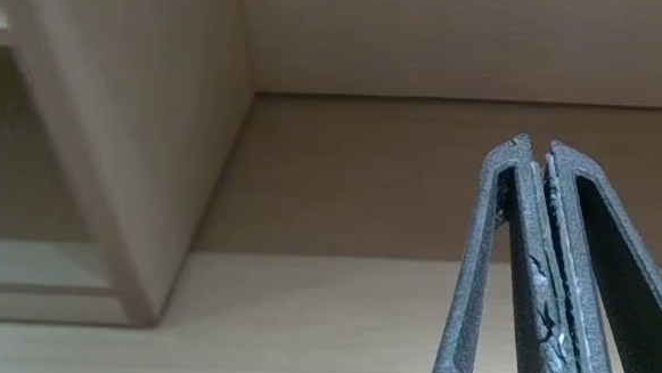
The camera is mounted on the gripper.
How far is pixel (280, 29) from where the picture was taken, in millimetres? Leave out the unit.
1279

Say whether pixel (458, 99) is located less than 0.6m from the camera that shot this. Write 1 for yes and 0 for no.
0

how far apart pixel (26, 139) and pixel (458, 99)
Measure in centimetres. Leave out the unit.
67.4

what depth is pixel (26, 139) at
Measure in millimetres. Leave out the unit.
1198

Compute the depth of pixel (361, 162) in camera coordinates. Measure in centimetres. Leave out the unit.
120.7

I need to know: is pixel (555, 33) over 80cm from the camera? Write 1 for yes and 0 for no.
1

